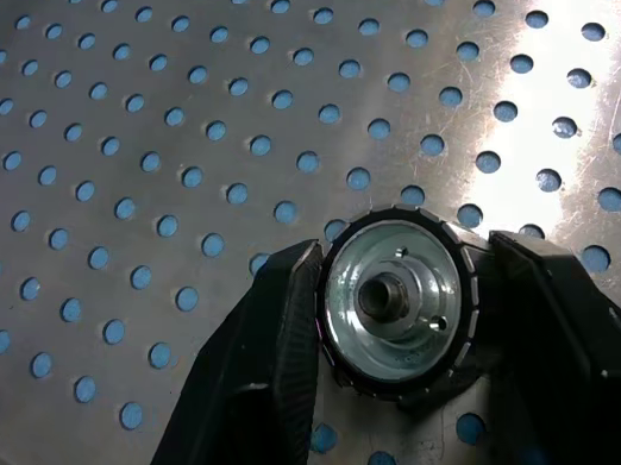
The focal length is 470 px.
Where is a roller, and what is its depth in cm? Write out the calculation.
Pixel: (394, 308)
Opposite edges: (383, 398), (420, 208)
Size in the image = √((420 - 383)² + (398 - 208)²) = 194 px
Real size ≈ 4.1 cm
Depth = focal length × real size / size in the image = 470 × 4.1 / 194 = 9.9 cm
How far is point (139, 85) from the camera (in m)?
0.147
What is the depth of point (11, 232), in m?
0.137
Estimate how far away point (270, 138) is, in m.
0.132
